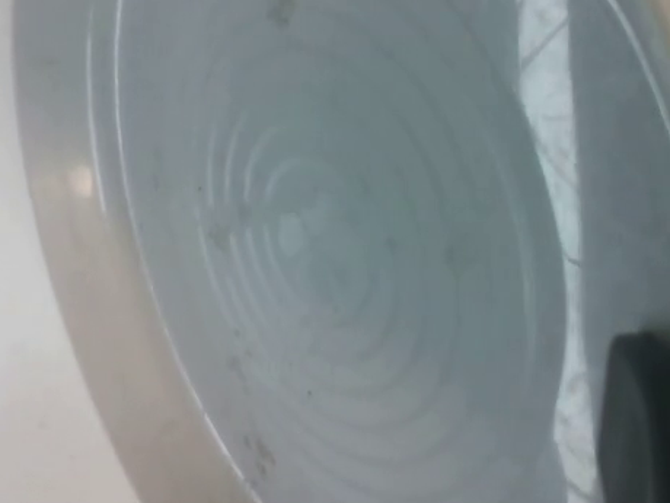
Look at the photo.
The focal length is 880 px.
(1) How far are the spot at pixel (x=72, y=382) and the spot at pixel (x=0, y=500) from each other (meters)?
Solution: Around 0.064 meters.
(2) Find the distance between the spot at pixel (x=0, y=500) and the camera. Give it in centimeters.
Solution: That's 32.3 centimeters.
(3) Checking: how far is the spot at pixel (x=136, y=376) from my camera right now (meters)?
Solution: Its depth is about 0.239 meters.
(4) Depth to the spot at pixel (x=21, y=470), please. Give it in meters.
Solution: Depth: 0.315 meters.
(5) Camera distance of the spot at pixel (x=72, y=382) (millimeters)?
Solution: That's 295 millimeters.
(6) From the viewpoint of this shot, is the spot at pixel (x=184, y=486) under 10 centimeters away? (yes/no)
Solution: No
